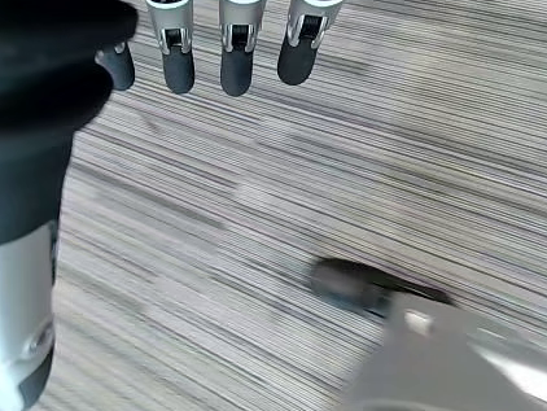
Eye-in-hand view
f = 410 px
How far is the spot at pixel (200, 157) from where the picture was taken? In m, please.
Roughly 0.623 m.

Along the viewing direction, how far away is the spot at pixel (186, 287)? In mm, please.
Roughly 642 mm.

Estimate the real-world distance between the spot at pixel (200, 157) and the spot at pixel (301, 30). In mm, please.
Roughly 481 mm.

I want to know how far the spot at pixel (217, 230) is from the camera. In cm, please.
Roughly 62.8 cm.

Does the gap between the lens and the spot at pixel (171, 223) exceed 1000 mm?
No.

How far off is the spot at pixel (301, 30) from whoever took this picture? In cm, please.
Roughly 15.8 cm.

